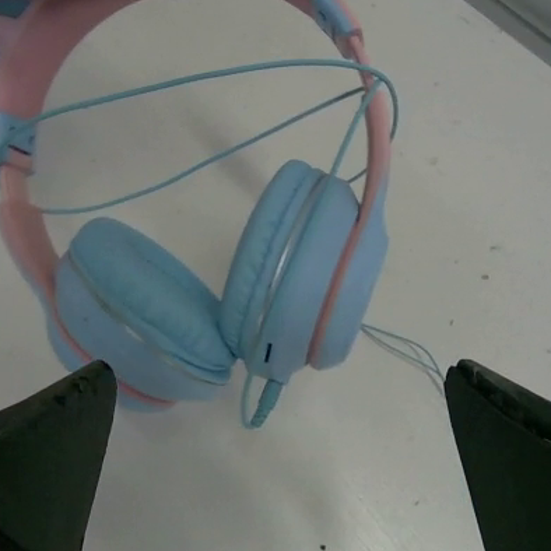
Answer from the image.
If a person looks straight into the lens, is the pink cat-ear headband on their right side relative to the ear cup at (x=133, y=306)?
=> yes
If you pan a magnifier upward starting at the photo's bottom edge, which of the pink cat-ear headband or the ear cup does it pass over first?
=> the ear cup
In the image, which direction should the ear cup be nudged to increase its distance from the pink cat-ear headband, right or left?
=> right
